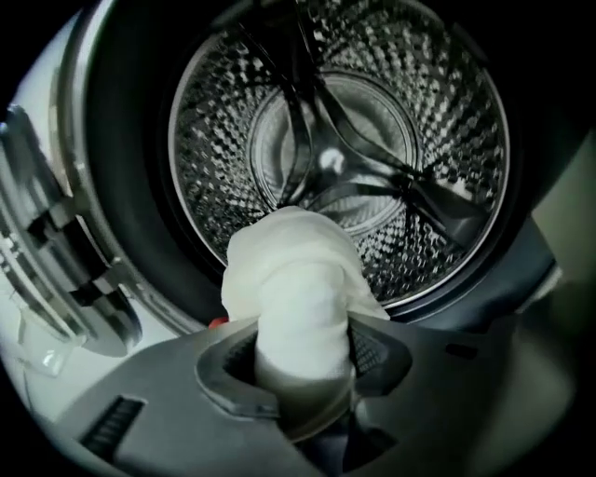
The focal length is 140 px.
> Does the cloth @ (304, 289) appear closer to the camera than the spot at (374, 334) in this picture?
no
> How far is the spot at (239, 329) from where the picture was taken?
7.6 cm
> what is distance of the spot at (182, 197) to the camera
12.9 cm
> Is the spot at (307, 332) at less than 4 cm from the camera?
no
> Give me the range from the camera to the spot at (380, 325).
7.0 cm
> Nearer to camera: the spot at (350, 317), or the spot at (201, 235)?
the spot at (350, 317)
